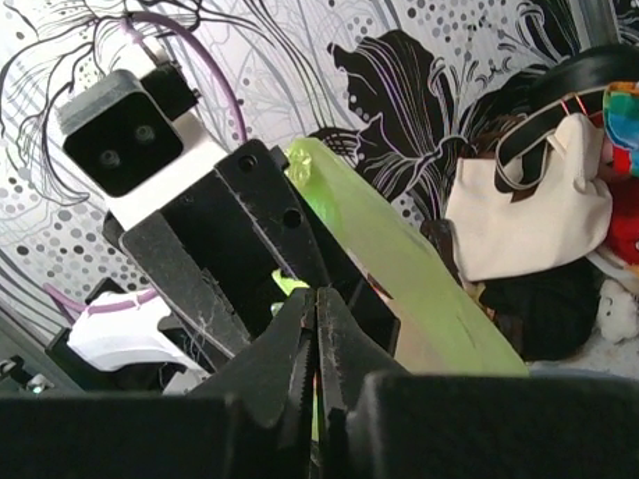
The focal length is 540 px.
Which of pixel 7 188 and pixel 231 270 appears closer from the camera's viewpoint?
pixel 231 270

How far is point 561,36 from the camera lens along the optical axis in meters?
0.915

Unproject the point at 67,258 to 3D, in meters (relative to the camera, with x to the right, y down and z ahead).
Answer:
(-0.385, 0.029, 0.820)

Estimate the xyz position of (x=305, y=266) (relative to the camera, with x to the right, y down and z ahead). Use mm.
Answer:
(-6, 11, 213)

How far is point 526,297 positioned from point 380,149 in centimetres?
32.9

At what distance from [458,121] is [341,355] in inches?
35.14

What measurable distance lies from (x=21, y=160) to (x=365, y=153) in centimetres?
51.6

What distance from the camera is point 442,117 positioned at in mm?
913

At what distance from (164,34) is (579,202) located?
0.595m

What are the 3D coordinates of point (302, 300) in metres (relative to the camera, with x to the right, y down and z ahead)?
(-0.004, 0.014, 0.130)

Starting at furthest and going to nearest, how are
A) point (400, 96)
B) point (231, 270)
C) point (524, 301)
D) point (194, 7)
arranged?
point (400, 96)
point (524, 301)
point (194, 7)
point (231, 270)

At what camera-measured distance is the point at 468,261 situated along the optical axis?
88.3 cm

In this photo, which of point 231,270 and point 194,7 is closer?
point 231,270

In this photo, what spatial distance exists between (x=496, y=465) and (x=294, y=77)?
817 millimetres

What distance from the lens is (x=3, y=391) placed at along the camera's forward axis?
3.192 feet

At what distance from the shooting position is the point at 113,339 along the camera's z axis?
1.677ft

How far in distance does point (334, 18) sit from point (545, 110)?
0.335m

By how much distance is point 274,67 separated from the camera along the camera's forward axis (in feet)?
2.594

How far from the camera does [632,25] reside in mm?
844

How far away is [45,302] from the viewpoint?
839 millimetres

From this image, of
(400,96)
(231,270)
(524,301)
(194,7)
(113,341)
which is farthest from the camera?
(400,96)

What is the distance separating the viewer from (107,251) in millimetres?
836

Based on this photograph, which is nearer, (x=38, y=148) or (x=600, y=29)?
(x=38, y=148)
